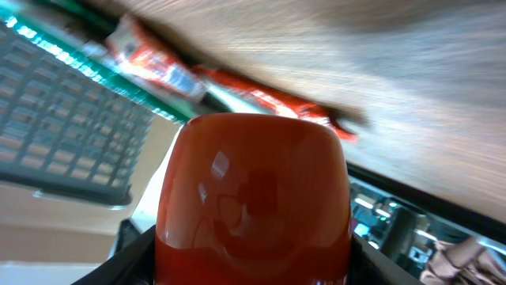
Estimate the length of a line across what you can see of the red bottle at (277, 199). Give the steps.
Physical size ≈ 5.7 cm
Endpoints: (160, 199), (349, 199)
Size in the image = 349 - 160 = 189 px
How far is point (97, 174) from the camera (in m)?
0.482
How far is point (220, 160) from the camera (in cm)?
7.1
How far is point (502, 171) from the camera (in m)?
0.127
